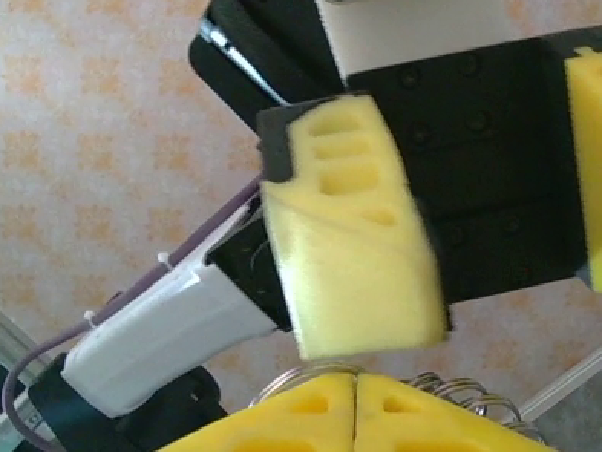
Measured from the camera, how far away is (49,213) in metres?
0.79

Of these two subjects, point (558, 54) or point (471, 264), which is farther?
point (471, 264)

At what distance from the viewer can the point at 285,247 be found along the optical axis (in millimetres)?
100

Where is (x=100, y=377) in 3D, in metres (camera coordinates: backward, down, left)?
(-0.383, 0.091, 0.120)

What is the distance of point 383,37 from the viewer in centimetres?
15.7

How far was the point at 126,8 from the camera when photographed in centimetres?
70.3

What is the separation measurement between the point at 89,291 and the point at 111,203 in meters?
0.13

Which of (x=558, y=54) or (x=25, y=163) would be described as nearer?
(x=558, y=54)

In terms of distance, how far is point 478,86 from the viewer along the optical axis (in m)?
0.15

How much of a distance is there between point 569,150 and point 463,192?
3.0 cm

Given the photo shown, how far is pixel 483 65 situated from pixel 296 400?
10.4 cm

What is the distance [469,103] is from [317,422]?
0.336ft

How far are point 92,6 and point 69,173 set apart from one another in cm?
20.6

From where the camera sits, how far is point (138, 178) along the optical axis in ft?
2.52

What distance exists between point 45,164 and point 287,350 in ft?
1.27

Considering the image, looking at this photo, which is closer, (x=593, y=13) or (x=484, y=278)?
(x=484, y=278)

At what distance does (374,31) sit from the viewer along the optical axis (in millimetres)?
156

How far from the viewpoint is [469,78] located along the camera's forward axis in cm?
15.0

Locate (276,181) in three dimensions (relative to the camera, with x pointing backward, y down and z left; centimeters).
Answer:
(-10.8, -0.8, 0.4)

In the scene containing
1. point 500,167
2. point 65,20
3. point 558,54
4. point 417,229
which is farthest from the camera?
point 65,20

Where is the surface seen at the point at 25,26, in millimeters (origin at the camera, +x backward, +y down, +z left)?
(-719, -236, 324)

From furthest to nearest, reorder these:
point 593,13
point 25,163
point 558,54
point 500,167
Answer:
point 25,163 → point 593,13 → point 500,167 → point 558,54

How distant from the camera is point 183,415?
16.42 inches
